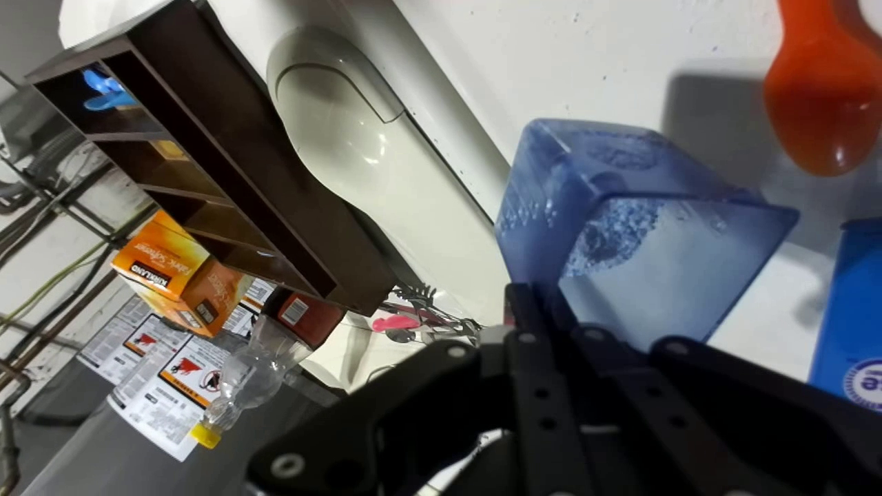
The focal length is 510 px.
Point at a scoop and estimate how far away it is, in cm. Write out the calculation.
Location: (612, 149)
Endpoints: (511, 167), (741, 296)
Size in pixels = √((741 − 511)² + (296 − 167)²) = 264 px
Actual size ≈ 8.3 cm
Distance from the camera = focal length × actual size ÷ size in pixels = 510 × 8.3 ÷ 264 = 16.0 cm
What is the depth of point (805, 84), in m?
0.175
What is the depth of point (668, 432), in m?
0.086
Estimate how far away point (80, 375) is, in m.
1.415
